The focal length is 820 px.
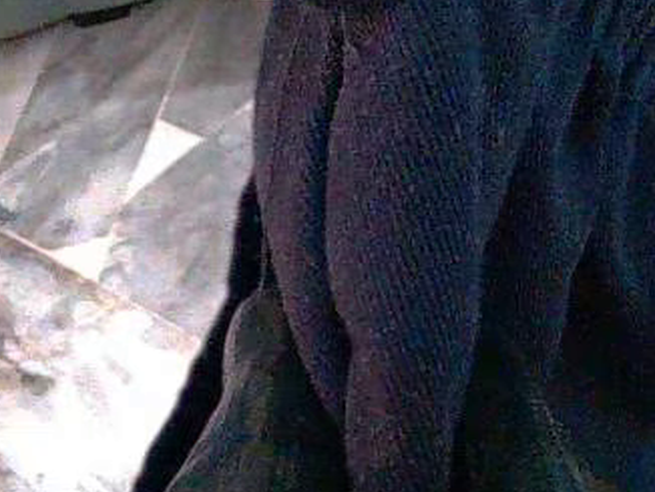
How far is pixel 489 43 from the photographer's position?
6.7 cm

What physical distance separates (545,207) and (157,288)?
993mm

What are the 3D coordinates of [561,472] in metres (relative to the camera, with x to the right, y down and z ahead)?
(0.017, 0.017, 0.060)

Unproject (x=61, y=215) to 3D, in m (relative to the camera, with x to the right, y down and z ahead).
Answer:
(-0.392, -0.044, 1.179)

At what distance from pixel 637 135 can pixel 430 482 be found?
68mm

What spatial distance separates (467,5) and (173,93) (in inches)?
45.48

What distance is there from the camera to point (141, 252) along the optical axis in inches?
42.55

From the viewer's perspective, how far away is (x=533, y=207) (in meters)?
0.083

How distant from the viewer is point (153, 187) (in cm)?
111.8

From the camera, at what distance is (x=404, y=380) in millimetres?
60

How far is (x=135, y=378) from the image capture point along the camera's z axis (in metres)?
1.004

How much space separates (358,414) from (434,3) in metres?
0.031

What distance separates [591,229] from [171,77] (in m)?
1.145

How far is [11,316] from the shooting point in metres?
1.142

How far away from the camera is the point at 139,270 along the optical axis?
1.070 m

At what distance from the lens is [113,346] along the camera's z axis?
1040mm

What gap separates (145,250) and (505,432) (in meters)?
1.051

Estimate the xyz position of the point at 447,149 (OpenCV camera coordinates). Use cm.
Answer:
(0.9, -0.7, 6.1)
